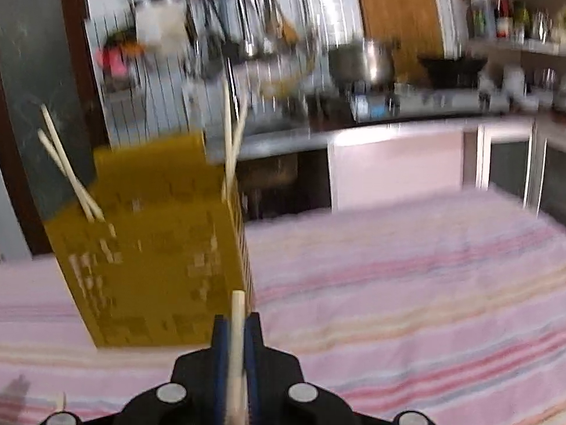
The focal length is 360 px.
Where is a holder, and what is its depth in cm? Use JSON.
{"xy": [152, 267], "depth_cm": 26.4}
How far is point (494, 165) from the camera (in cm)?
104.5
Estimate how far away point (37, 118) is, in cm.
146.0
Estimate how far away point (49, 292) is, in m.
0.41
